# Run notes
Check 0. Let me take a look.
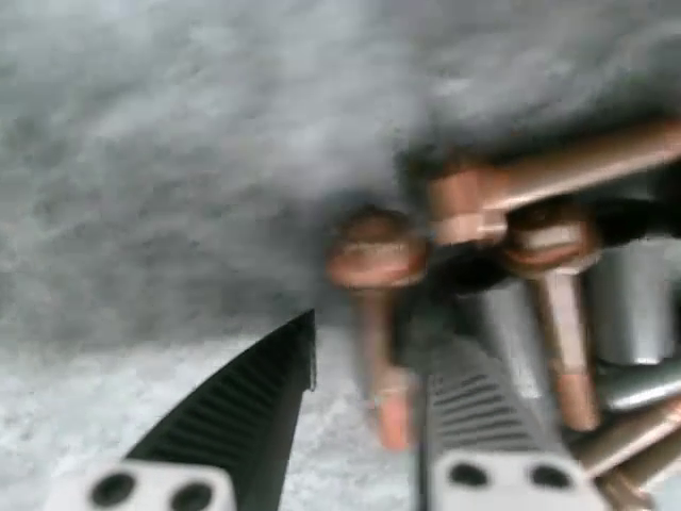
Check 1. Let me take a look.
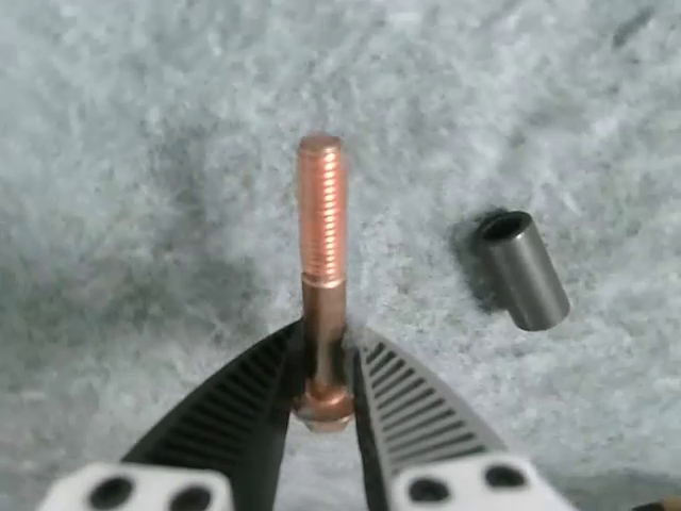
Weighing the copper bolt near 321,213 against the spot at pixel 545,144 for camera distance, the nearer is the copper bolt near 321,213.
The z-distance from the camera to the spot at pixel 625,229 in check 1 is 145 millimetres.
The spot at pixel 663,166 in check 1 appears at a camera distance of 136 millimetres.
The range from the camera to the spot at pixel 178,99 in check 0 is 90 millimetres.
